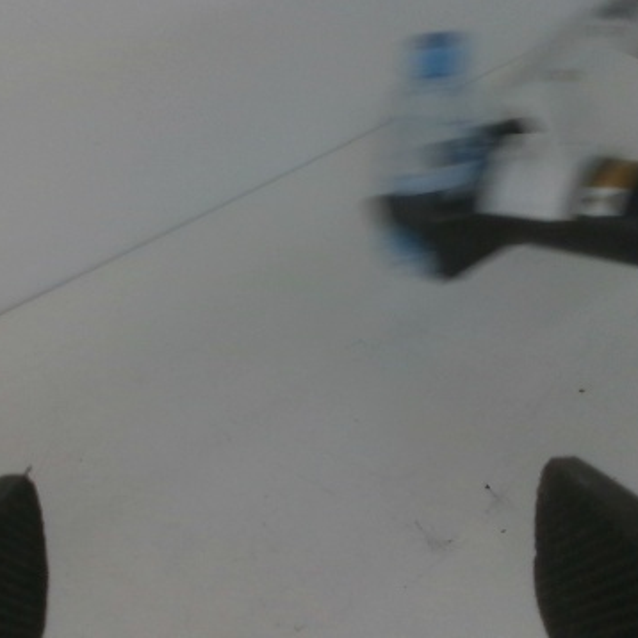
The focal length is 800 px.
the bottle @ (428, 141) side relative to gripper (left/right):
right
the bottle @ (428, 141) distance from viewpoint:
48 centimeters
